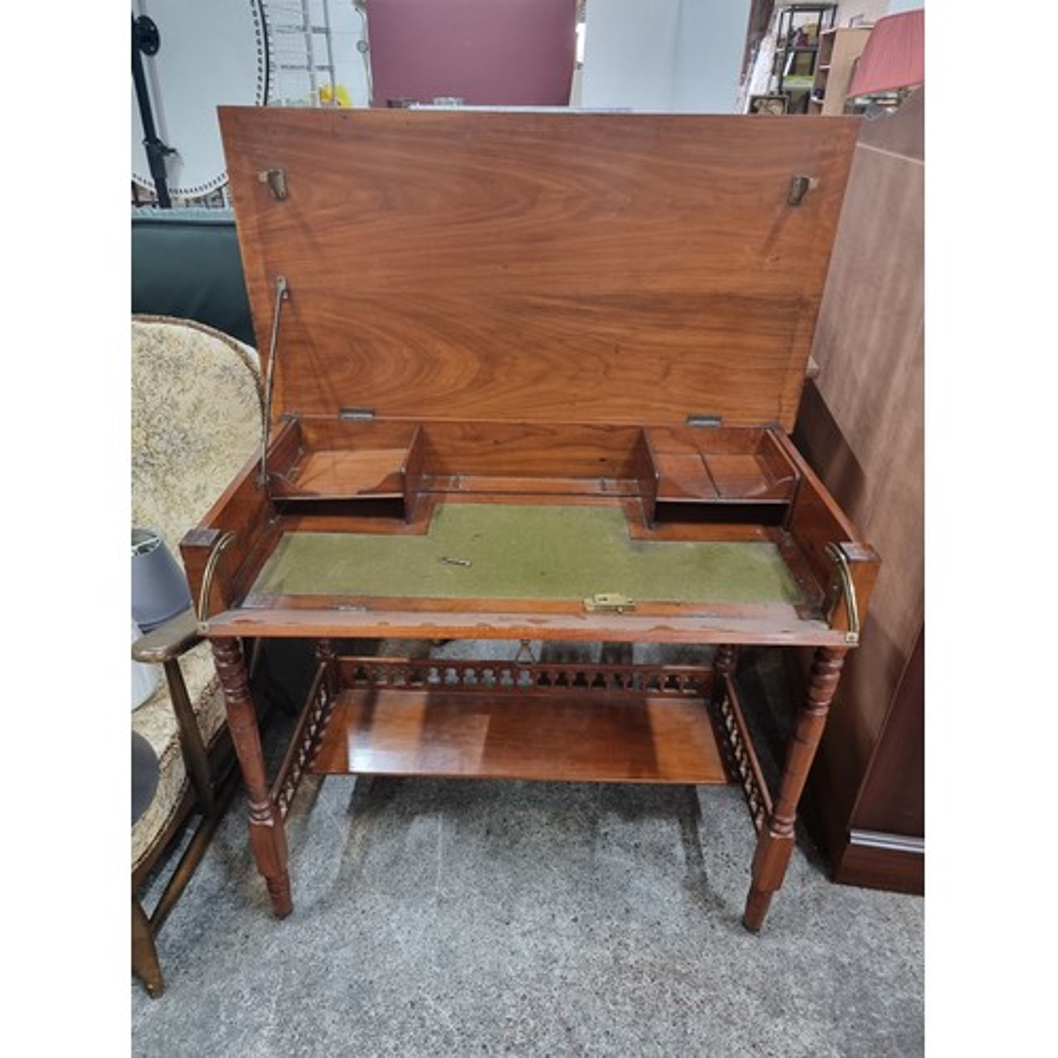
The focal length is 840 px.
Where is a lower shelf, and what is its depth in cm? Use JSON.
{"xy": [521, 735], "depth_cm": 151.9}
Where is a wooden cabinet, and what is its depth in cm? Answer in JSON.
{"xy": [877, 498], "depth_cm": 138.4}
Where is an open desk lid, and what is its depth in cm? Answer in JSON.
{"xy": [538, 261], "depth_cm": 123.9}
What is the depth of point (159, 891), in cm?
144.4
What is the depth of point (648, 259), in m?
1.233
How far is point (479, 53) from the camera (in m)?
1.469
